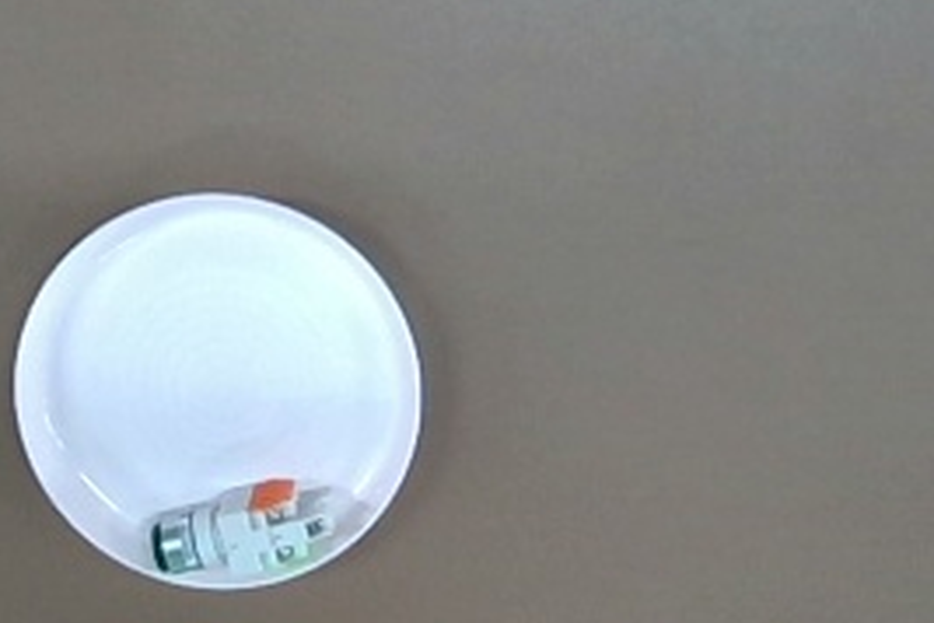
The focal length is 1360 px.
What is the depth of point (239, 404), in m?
0.627
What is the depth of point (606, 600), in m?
0.643
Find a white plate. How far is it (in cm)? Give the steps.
Position in the image: (218, 344)
Opposite edges: (15, 392), (418, 392)
Size in the image = 418 - 15 = 403 px
Real size ≈ 18.3 cm
Distance = focal length * real size / size in the image = 1360 * 18.3 / 403 = 61.8 cm
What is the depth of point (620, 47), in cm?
59.7
